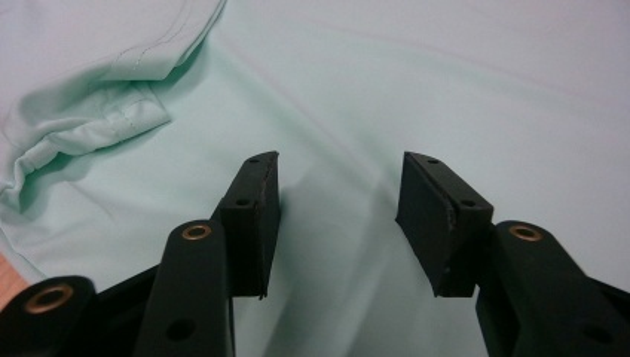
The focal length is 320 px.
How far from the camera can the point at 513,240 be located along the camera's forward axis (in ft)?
0.221

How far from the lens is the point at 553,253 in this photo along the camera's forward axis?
0.209ft

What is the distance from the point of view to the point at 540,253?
0.064m

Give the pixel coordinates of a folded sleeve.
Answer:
(89, 110)

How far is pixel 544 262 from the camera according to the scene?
0.061 meters

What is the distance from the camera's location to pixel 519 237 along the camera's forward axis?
0.225 feet
